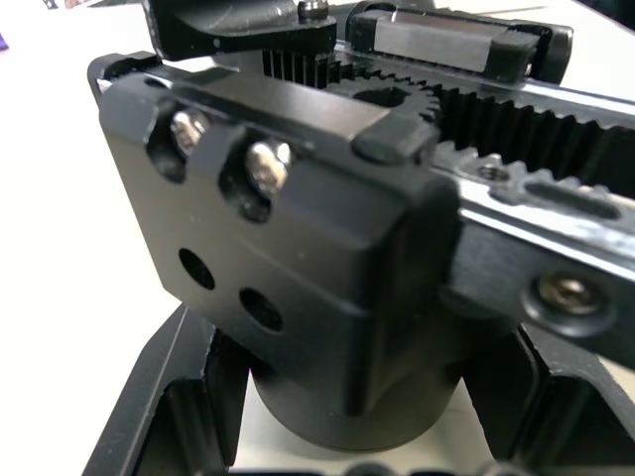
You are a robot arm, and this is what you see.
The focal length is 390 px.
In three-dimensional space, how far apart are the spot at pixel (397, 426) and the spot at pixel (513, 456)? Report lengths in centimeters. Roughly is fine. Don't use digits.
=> two centimetres
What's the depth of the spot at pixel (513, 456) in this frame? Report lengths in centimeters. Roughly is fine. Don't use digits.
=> seven centimetres
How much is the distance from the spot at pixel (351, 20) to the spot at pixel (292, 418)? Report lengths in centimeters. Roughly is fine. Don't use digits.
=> eight centimetres
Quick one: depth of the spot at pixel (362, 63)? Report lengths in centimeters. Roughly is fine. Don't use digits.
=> seven centimetres
